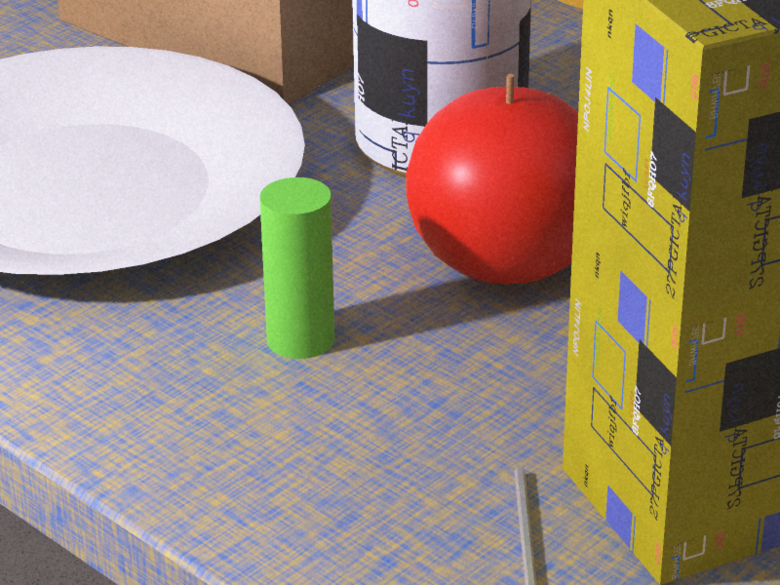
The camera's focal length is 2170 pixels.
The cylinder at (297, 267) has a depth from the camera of 702 millimeters.
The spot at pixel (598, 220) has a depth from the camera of 606 millimeters.
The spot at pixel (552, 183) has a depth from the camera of 719 millimeters.
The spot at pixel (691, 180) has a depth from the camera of 551 millimeters.
